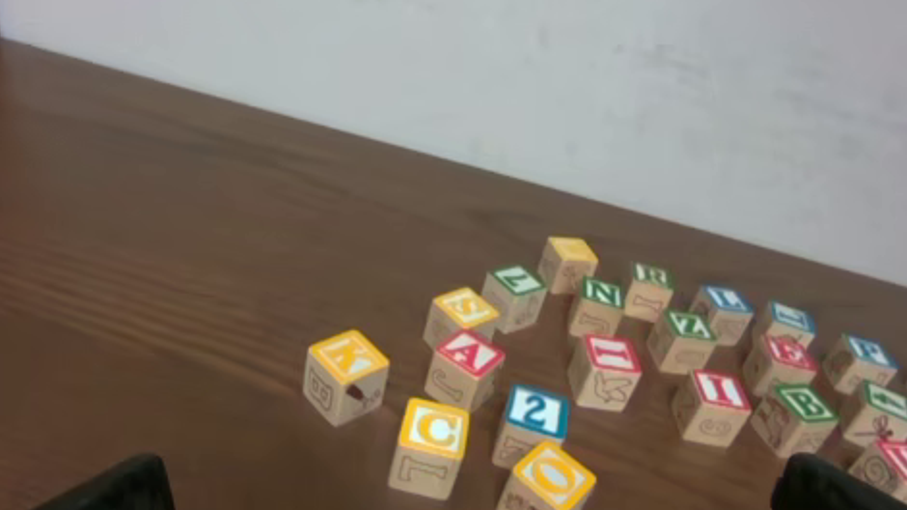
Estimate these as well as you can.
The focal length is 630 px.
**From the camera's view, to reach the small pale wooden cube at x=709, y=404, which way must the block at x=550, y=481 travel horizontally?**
right

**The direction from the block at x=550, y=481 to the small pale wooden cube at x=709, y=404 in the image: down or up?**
up

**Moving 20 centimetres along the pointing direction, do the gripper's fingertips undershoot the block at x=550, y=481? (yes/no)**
no

